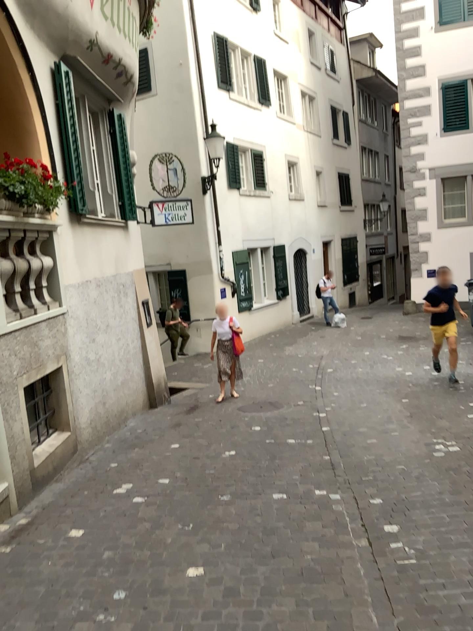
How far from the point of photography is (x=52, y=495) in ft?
14.3

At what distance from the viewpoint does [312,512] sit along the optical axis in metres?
3.82

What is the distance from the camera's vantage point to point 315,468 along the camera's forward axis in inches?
187

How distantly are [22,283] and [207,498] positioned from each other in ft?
7.89

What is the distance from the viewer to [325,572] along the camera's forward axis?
2.99 metres

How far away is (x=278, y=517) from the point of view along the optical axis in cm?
377

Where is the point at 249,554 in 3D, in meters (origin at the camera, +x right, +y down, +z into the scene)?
(0.07, 1.48, 3.24)

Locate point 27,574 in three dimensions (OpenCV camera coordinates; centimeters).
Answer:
(-123, 153, 310)

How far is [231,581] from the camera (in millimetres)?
2932

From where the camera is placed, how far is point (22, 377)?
14.5ft

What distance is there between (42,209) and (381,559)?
381cm

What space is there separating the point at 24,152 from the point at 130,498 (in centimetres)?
330

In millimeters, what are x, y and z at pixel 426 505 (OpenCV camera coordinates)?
(1352, 1373, 3779)

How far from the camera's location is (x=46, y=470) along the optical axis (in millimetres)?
4836

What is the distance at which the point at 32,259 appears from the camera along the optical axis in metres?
4.70
